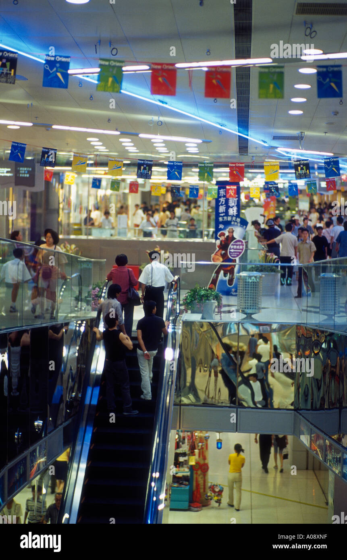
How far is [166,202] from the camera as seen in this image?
24391mm

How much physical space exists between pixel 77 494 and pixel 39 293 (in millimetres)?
2772

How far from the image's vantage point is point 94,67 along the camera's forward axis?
9.87 meters

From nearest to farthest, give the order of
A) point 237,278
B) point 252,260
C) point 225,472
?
point 237,278 < point 252,260 < point 225,472

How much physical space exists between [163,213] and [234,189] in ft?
19.2

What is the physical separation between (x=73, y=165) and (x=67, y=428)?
778cm

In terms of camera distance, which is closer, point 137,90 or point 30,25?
point 30,25

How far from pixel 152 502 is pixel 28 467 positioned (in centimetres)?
157

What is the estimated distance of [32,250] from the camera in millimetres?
7316

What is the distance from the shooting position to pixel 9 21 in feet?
26.2

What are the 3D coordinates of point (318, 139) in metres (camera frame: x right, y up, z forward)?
(3.78, 3.67, 15.41)

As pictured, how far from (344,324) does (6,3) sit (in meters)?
6.20

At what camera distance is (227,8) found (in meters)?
7.24

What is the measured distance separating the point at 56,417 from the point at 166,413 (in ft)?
5.29

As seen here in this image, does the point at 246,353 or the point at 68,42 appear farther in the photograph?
the point at 246,353

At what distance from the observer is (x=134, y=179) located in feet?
72.9

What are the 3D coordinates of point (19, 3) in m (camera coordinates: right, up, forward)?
(-1.91, 3.43, 7.32)

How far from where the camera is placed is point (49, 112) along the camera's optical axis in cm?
1291

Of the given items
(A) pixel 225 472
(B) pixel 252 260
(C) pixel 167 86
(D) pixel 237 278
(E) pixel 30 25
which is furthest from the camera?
(A) pixel 225 472

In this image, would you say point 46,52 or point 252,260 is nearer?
point 46,52

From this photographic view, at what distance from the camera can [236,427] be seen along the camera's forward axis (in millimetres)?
12125

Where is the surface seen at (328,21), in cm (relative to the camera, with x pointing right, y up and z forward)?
(195, 327, 746)

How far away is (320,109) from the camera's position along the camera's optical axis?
12.0 meters
